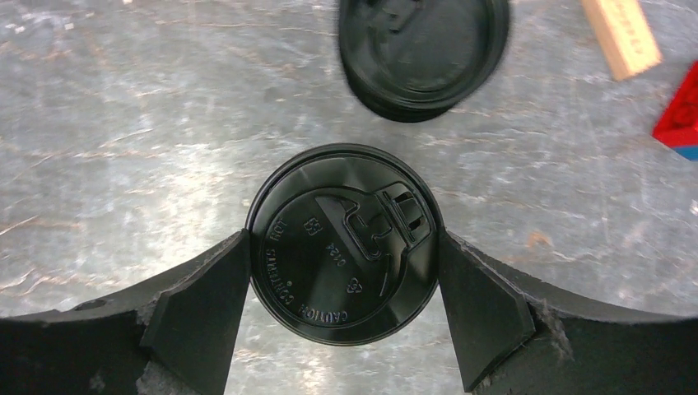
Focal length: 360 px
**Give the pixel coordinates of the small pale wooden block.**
x=621, y=34

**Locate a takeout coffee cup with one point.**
x=344, y=248

